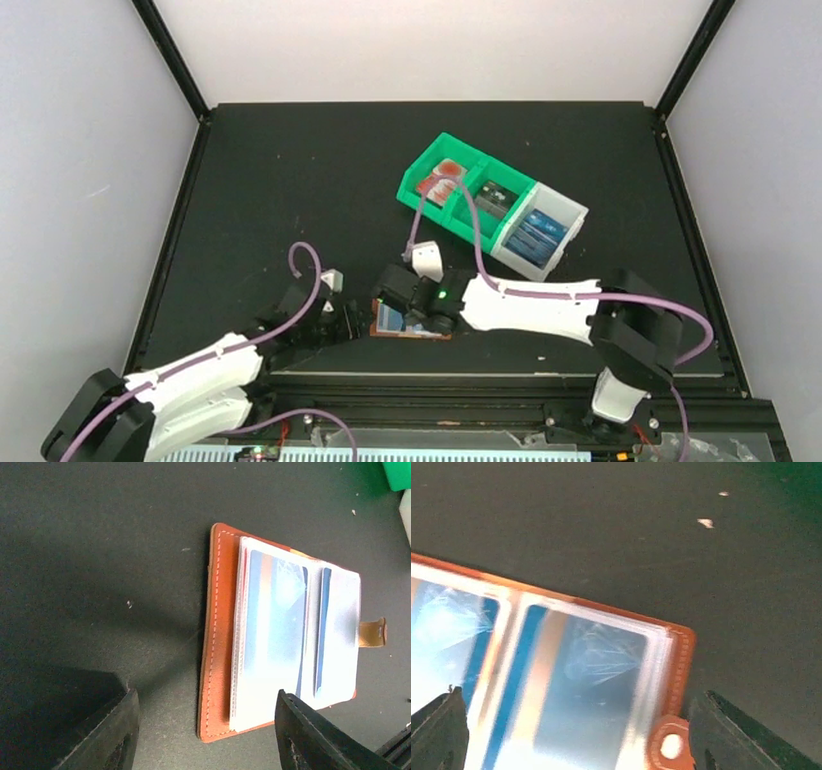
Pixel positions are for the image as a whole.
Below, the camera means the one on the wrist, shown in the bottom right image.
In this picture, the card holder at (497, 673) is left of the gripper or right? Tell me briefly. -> Left, I think.
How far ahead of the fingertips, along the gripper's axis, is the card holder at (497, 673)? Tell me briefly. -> The card holder at (497, 673) is 0.057 metres ahead.
